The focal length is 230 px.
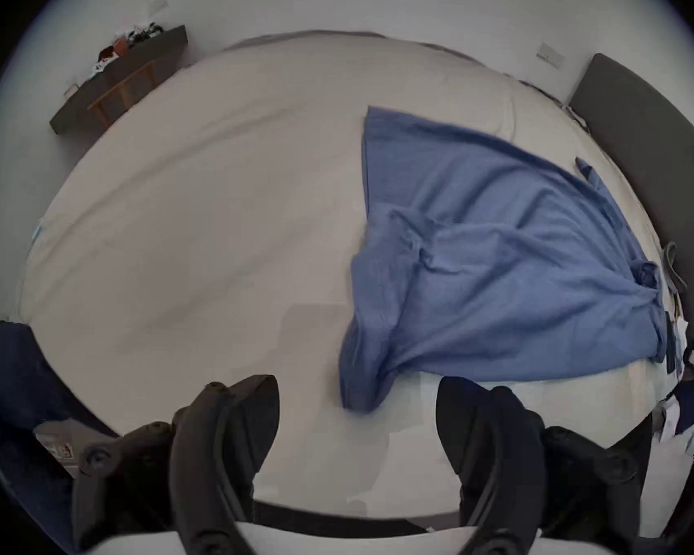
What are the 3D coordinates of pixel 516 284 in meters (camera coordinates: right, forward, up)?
(0.167, 0.189, -0.007)

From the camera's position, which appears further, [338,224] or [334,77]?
[334,77]

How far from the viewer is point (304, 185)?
8.89 inches

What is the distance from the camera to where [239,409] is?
0.07 metres

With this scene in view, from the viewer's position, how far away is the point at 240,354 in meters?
0.16

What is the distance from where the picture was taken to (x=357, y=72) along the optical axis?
1.295ft

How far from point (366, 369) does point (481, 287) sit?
0.13 m

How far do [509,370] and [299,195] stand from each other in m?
0.26

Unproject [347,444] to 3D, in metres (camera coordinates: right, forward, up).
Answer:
(-0.001, 0.143, -0.123)

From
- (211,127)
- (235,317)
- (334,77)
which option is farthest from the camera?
(334,77)

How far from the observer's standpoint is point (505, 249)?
201 mm

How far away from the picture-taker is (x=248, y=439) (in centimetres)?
6.8

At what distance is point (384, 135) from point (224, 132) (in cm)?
23.7

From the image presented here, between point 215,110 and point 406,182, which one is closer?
point 406,182

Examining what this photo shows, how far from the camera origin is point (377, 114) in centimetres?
29.5

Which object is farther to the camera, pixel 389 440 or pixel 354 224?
pixel 354 224

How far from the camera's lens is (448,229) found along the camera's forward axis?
20.8 cm

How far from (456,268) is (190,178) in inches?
12.59

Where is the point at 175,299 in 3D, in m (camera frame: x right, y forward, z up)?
(-0.156, 0.174, -0.020)

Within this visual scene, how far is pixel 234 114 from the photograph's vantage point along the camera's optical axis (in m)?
0.30

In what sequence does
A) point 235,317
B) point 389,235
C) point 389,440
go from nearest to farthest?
1. point 389,440
2. point 235,317
3. point 389,235

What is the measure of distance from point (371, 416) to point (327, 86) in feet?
1.67

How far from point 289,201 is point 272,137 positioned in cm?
12.7
